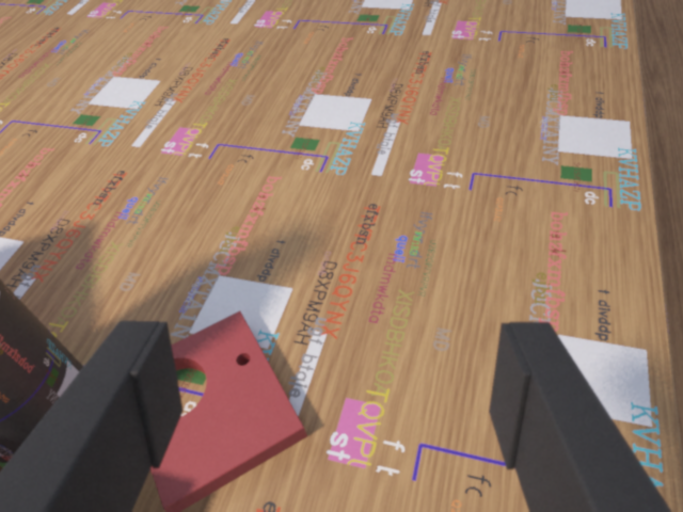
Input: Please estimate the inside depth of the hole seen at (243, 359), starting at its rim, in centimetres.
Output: 1.0
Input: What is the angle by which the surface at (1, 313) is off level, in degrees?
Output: 90
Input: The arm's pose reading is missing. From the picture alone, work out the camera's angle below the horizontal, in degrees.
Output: 50
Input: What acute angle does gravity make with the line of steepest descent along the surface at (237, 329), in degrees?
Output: 90
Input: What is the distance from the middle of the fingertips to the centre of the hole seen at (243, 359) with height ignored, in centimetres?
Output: 12.6
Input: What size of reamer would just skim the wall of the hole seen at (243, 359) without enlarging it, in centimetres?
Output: 0.8
